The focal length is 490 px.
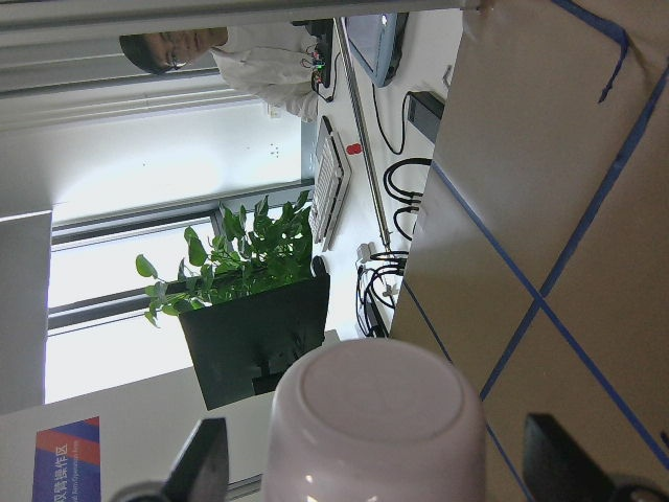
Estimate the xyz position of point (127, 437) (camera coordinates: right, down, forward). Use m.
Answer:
(-1.051, 0.935, 2.432)

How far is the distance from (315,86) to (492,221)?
845 mm

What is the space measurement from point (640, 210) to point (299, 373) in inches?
13.02

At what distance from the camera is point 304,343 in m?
1.19

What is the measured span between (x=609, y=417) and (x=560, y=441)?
0.38m

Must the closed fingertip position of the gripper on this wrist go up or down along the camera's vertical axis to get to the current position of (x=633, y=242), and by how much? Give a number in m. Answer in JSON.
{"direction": "up", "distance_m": 0.065}

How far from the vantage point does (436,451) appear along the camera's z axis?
11.6 cm

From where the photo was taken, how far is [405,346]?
0.15 meters

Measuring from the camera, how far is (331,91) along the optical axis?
1184mm

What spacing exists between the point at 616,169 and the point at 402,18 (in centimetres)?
50.3

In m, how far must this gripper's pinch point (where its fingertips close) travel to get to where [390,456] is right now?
0.05

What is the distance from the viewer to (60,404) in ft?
8.32

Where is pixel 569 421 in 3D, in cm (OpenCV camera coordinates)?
(23.5, 17.3, 49.1)

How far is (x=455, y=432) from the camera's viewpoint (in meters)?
0.12

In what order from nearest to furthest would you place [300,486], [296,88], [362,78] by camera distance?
1. [300,486]
2. [362,78]
3. [296,88]

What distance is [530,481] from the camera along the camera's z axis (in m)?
0.14

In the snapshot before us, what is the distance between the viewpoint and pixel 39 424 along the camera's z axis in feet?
8.06

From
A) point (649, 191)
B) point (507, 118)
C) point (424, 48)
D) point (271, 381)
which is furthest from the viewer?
point (271, 381)

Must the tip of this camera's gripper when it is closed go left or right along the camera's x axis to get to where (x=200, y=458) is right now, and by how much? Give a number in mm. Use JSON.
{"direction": "left", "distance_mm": 45}

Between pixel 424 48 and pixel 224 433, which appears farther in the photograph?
pixel 424 48

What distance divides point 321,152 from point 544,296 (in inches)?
35.59

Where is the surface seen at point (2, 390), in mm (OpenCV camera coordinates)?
(-1837, 767, 2655)

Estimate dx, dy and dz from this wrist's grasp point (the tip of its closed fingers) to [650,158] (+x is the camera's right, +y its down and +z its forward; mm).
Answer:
(212, -124, 186)

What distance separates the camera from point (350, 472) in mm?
111

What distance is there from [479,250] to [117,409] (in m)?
2.49

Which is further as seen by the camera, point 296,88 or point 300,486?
point 296,88

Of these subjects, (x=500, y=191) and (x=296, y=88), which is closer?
(x=500, y=191)
